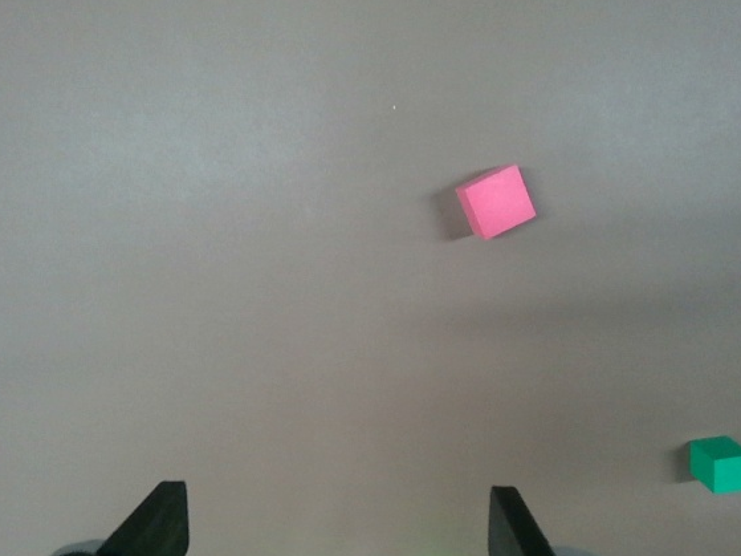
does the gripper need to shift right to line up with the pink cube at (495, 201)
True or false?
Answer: True
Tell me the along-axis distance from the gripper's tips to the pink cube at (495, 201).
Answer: 15 inches
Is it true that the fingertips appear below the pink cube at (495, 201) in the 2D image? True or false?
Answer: True
